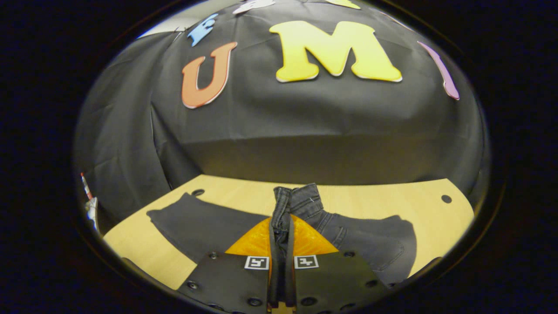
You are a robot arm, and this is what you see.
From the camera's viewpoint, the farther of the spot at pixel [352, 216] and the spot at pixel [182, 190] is the spot at pixel [182, 190].
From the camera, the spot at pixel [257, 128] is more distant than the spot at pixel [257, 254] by 13.2in.
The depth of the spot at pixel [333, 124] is 13.1in.
